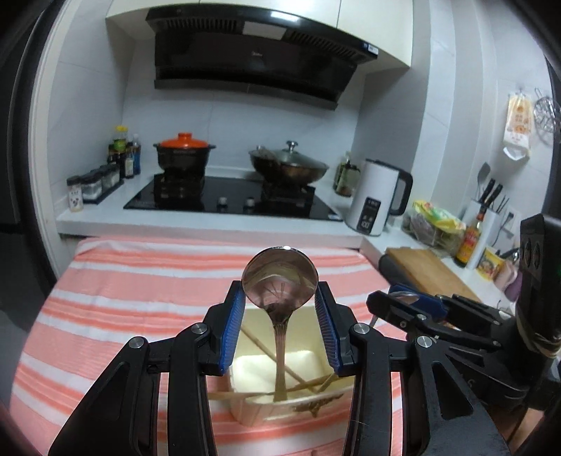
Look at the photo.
Checking: how far is the metal spoon at (280, 280) from my camera right now? Report lengths in metres. Leave out the unit.
Answer:
0.104
Any idea how far the cream square container at (280, 406) is from the orange-and-white striped cloth at (140, 298)? Report lengths in metres. Leave out the unit.
Answer:
0.342
Please report the distance between the lens and the orange-lidded pot at (184, 152). Report lengths in metres. Leave out the unit.
Answer:
0.667
what's the real distance the orange-lidded pot at (184, 152) to the stove at (231, 200)
Report lengths in metres. Leave out the unit.
Answer:
0.243
The wooden cutting board at (427, 269) vs the surface at (236, 132): is the first one nearer the camera?
Answer:
yes
Report the depth value at the white kettle at (377, 196). Report lengths in metres. Leave out the unit.
Answer:
0.634
Give me the range from the camera to the lidded wok at (289, 165). Report lengths in metres. Leave out the unit.
Answer:
0.704
What depth does the camera see the cream square container at (280, 406) at? Report lengths in metres. Leave out the unit.
Answer:
0.154
